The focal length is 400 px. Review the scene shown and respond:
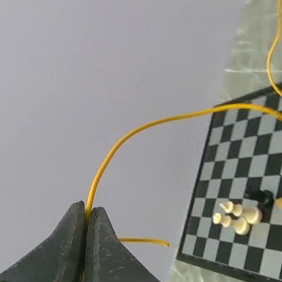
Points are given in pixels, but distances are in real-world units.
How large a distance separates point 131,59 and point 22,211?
1.199ft

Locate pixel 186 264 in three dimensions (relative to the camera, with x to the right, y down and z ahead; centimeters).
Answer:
(8.6, 23.6, 75.2)

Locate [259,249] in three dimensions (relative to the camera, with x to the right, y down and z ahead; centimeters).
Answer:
(16.6, 15.3, 56.4)

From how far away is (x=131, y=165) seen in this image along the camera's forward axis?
2.583 feet

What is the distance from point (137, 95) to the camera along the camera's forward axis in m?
0.80

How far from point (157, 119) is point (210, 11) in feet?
0.88

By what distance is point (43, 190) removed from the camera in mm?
722

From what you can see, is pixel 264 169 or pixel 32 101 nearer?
pixel 264 169

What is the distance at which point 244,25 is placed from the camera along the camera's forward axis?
0.88m

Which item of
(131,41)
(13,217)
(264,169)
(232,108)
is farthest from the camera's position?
(131,41)

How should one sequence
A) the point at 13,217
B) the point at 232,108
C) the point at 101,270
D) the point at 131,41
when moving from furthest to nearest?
the point at 131,41
the point at 232,108
the point at 13,217
the point at 101,270

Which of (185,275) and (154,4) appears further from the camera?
(154,4)

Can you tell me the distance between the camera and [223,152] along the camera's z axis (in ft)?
2.41

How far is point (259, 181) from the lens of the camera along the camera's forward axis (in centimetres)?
61.7

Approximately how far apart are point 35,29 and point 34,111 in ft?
0.50

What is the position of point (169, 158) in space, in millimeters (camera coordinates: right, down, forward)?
(57, 36, 817)

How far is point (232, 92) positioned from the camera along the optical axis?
0.82 meters

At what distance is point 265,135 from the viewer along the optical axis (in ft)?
2.12

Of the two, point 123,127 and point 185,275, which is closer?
point 185,275

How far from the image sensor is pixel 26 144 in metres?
0.72

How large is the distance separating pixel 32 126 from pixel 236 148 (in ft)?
1.20

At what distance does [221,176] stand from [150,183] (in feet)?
0.50

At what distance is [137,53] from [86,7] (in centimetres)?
13.3
